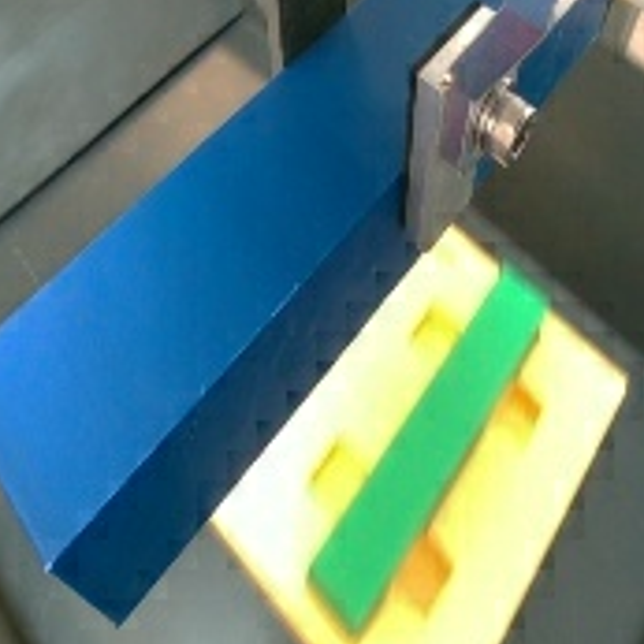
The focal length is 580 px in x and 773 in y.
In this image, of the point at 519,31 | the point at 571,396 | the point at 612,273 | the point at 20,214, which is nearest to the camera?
the point at 519,31

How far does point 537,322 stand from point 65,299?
327 millimetres

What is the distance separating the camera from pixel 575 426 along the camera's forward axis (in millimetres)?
378

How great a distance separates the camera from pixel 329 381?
0.396m

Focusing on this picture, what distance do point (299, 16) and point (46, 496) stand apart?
9.3 cm

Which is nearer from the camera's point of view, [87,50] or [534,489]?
[534,489]

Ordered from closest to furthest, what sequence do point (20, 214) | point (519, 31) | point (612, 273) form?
point (519, 31) < point (612, 273) < point (20, 214)

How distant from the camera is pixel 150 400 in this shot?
4.00 inches

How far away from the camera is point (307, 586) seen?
13.51 inches

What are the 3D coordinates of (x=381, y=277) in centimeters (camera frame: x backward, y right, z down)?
(-13.5, 1.4, -0.8)

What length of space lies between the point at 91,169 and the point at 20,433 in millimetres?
478

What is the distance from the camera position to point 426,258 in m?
0.433

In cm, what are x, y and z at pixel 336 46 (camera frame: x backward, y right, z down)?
(-13.9, 0.4, -5.1)

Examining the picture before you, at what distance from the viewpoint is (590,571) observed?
1.305ft

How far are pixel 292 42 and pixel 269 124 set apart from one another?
0.062 feet

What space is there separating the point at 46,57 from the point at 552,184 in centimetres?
44.5

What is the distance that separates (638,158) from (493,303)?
0.122m

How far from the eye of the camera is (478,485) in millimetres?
365

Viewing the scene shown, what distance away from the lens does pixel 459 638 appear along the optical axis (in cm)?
33.3

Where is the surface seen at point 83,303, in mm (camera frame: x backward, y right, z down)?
(-110, -45, -3)

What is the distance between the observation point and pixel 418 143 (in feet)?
0.368

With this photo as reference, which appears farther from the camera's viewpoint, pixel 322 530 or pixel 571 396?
pixel 571 396

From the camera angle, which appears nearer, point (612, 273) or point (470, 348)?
point (470, 348)
